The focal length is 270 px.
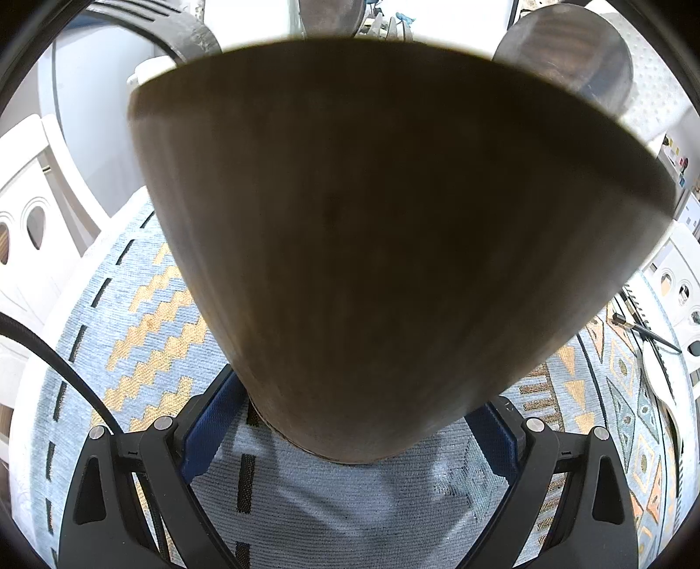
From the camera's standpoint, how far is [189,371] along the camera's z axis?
0.364 ft

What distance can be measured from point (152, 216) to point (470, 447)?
0.902 feet

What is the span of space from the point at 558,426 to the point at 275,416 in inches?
6.11

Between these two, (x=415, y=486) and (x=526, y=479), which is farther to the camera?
(x=415, y=486)

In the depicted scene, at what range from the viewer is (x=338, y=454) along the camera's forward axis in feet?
0.276

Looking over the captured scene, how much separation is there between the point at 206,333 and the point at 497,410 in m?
0.136

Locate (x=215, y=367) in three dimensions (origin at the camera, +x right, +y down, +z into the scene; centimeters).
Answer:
(-6.3, 3.6, 11.6)

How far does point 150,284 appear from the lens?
140 mm

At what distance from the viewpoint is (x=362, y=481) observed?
0.297 feet

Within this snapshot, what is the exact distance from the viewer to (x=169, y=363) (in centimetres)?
11.1

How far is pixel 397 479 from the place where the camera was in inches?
3.61

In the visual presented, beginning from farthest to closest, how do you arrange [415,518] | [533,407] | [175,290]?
[175,290], [533,407], [415,518]

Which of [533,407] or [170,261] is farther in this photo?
[170,261]

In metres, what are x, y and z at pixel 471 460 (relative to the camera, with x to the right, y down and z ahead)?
(0.058, 0.078, 0.097)

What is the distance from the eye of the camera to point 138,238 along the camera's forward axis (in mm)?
161

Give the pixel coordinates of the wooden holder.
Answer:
[372,244]

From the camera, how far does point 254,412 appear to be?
0.104 meters
